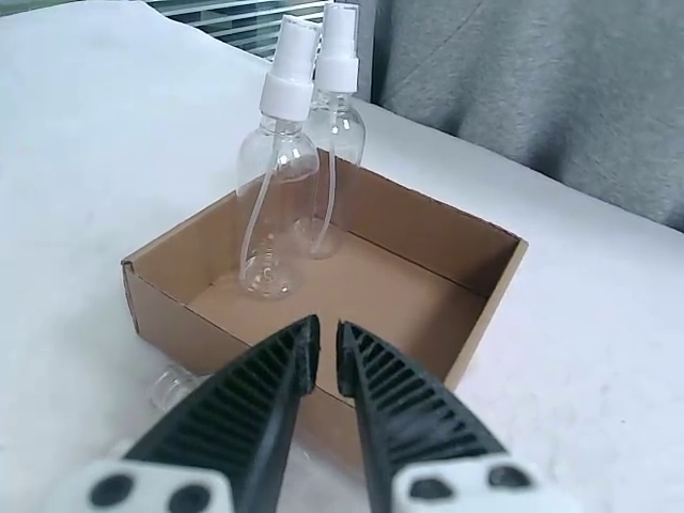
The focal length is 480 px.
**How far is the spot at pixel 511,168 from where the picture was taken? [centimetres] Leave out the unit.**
45.9

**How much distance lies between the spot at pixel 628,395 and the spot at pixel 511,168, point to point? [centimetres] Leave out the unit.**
24.9

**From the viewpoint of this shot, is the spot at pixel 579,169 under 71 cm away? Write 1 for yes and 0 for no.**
1

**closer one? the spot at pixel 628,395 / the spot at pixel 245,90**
spot at pixel 628,395

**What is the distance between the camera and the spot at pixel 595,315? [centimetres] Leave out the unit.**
31.5

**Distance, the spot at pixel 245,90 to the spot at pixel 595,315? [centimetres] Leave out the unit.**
39.8

